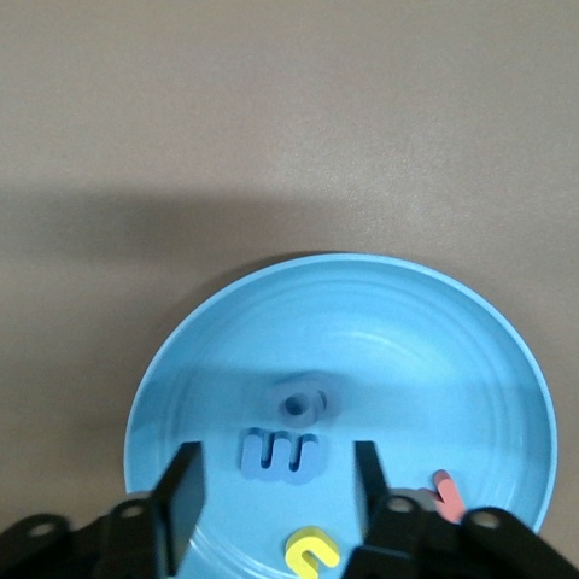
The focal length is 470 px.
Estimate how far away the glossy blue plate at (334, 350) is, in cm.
21.0
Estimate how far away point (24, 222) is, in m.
0.214
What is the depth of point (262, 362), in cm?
22.5
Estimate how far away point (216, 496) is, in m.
0.234
